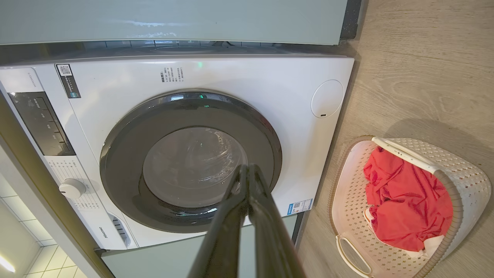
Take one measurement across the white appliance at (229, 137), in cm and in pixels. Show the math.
Real span ~ 80.7 cm
Opposite edges: (41, 158), (334, 126)
Span in pixels = sqrt((334 - 41)**2 + (158 - 126)**2) = 295 px
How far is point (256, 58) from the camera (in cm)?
45.6
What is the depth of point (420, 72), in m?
0.395
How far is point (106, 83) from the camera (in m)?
0.402
